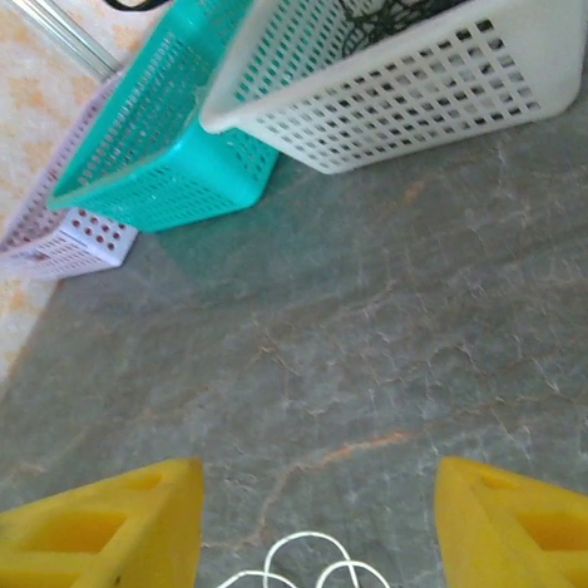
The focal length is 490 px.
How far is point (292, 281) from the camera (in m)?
0.367
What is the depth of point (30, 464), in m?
0.477
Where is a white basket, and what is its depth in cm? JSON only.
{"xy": [490, 65], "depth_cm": 24.9}
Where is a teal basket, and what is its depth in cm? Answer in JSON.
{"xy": [147, 169], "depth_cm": 37.5}
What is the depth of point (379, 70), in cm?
25.9
